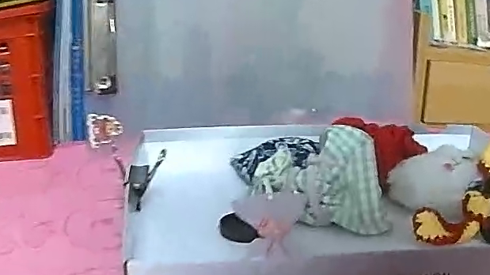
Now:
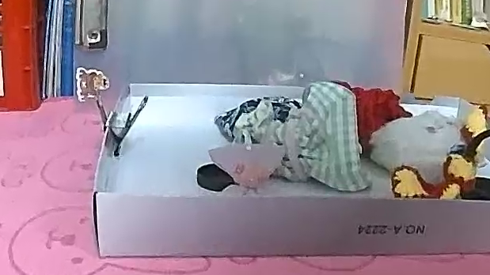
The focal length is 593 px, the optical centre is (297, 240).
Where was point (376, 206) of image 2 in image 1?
[401, 257]
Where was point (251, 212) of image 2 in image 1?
[281, 272]
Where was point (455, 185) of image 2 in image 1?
[475, 222]
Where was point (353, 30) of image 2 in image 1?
[362, 60]
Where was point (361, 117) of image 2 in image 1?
[379, 159]
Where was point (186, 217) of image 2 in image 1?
out of view
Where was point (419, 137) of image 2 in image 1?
[436, 176]
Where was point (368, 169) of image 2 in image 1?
[388, 209]
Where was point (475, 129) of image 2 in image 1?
out of view
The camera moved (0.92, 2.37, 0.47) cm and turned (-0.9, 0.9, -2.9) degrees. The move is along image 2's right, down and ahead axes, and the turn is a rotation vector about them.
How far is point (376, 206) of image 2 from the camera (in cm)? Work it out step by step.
Match in image 1: (401, 257)
Lens distortion: small
Corrected for the turn = (401, 257) rotated by (0.9, -0.9, 2.9) degrees = (391, 253)
Parallax in y = 253 - 206 = 47 px
Pixels from centre = 253 - 240 = 13 px
Depth = (focal length * move down - pixels from centre * move ahead) / parallax = (593 * 2.37 - 13 * 0.47) / 47 = (1405.41 - 6.11) / 47 = 1399.3 / 47 = 29.8 cm
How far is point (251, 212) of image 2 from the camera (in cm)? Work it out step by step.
Match in image 1: (281, 272)
Lens distortion: small
Corrected for the turn = (281, 272) rotated by (0.9, -0.9, 2.9) degrees = (270, 262)
Parallax in y = 262 - 212 = 50 px
Pixels from centre = 262 - 240 = 22 px
Depth = (focal length * move down - pixels from centre * move ahead) / parallax = (593 * 2.37 - 22 * 0.47) / 50 = (1405.41 - 10.34) / 50 = 1395.07 / 50 = 27.9 cm
